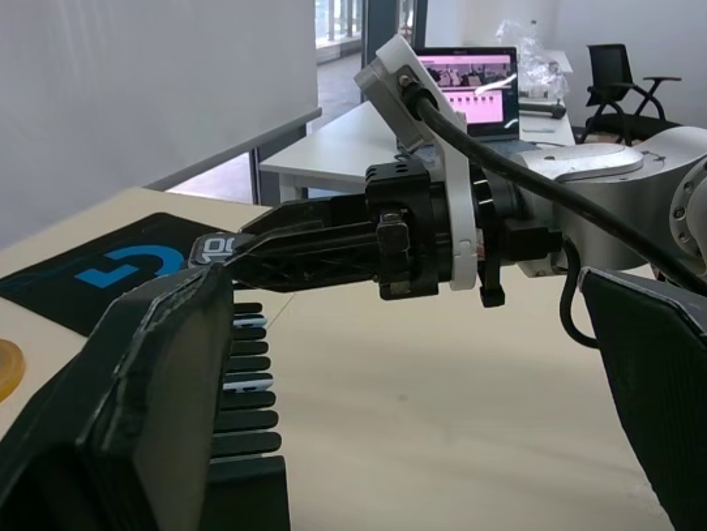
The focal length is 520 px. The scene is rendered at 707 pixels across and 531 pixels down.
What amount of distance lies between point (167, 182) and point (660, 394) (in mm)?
1079

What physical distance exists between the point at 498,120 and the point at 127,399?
1296mm

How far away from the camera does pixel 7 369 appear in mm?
426

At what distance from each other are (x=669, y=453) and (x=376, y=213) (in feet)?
0.51

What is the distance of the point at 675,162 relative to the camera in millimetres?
218

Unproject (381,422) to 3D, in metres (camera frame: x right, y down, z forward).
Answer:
(0.022, 0.121, 0.401)

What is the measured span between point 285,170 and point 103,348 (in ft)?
3.48

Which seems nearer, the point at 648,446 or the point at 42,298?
the point at 648,446

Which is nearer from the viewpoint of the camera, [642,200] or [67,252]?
[642,200]

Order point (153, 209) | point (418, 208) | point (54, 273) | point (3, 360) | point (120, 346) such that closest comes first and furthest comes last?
1. point (120, 346)
2. point (418, 208)
3. point (3, 360)
4. point (54, 273)
5. point (153, 209)

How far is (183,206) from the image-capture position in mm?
796

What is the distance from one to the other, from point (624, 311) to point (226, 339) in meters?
0.07

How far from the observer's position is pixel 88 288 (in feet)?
1.86

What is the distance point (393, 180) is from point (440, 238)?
31 mm

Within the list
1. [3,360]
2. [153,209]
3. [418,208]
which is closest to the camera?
[418,208]

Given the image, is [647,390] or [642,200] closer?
[647,390]

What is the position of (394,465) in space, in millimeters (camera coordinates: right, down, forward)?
(29, 140, 366)

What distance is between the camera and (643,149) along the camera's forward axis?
0.24m

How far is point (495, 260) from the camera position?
0.23m

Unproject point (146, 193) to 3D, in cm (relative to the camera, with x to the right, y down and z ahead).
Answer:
(-33.3, -11.5, 83.4)

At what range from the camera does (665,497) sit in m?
0.08

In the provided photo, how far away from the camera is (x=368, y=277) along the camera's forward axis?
0.745 feet

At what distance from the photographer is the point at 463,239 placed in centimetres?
21.1
